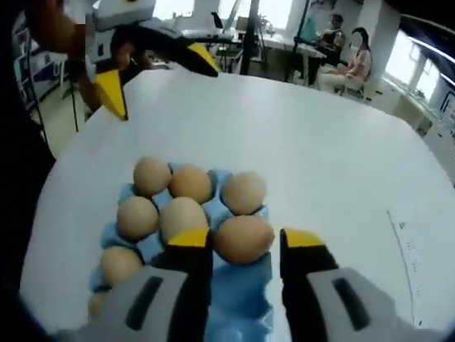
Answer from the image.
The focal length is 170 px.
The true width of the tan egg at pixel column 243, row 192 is 0.038 m.
